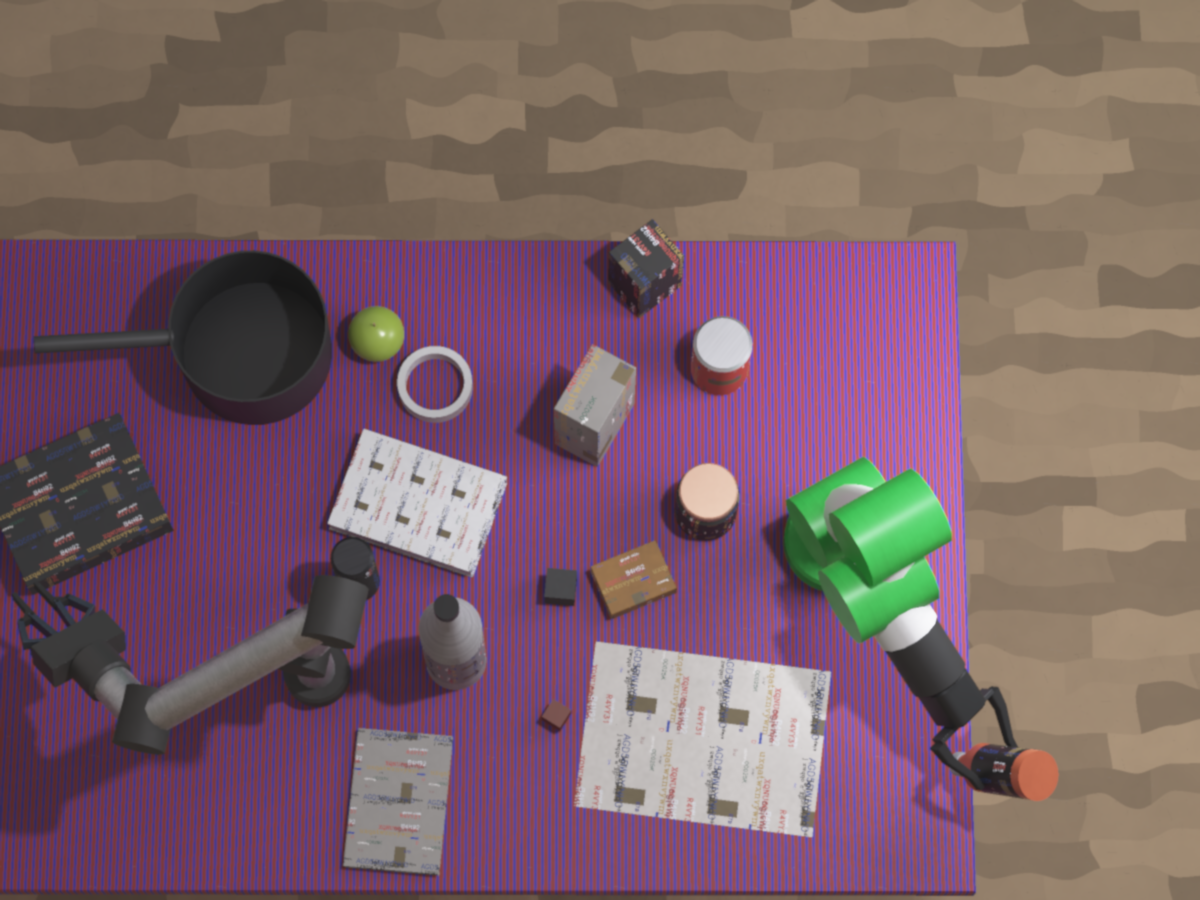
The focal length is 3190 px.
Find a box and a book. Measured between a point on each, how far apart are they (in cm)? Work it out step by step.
Box: at (594, 405), depth: about 393.0 cm
Book: at (398, 801), depth: about 394.4 cm
Gap in the image plane: about 54.6 cm
Depth gap = 394.4 - 393.0 = 1.4 cm
Distance = sqrt(gap in the image plane^2 + depth gap^2) = sqrt(54.6^2 + 1.4^2) = 54.6 cm
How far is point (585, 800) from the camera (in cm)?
395.8
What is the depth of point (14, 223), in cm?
500.7
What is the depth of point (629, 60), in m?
5.087
